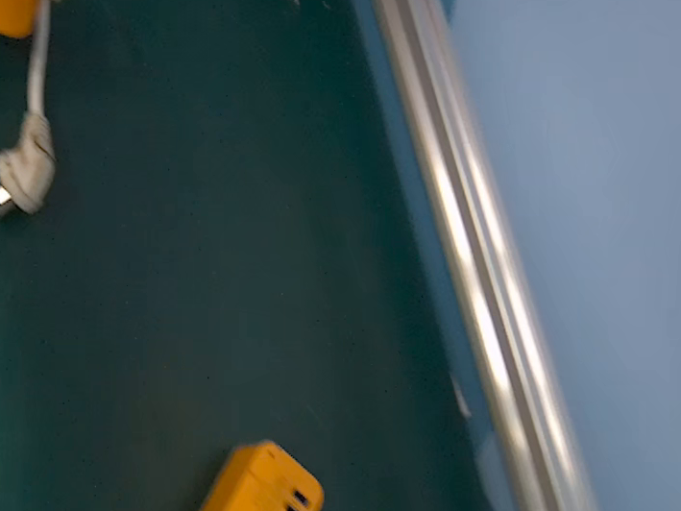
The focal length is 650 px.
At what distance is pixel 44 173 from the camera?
355 mm

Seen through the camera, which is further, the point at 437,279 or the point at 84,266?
the point at 437,279

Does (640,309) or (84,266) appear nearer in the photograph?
(84,266)

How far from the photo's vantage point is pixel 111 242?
400 mm

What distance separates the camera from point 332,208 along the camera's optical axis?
1.743ft

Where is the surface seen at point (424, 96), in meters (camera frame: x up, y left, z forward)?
(0.103, -0.050, 0.523)

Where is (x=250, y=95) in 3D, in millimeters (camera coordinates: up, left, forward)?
(114, 73, 519)

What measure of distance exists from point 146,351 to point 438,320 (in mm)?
252

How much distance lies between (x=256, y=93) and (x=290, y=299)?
6.14 inches

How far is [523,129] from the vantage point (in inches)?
21.00

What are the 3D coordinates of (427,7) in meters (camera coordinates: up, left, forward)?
(0.165, -0.052, 0.538)

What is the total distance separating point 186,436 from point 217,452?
2.3cm

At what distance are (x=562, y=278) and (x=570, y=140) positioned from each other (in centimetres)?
8.4

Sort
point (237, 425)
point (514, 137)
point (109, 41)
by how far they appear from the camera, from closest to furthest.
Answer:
1. point (237, 425)
2. point (109, 41)
3. point (514, 137)

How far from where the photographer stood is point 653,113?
0.47 m

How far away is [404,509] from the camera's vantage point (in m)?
0.47

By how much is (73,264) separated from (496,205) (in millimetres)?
283

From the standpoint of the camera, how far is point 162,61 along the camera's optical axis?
0.48 metres

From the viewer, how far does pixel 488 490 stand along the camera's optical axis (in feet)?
1.73

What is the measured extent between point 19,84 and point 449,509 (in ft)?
1.34

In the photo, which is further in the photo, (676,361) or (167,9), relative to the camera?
(167,9)

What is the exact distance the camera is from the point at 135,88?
0.45 meters

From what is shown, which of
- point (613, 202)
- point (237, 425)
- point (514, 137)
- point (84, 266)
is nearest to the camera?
point (84, 266)
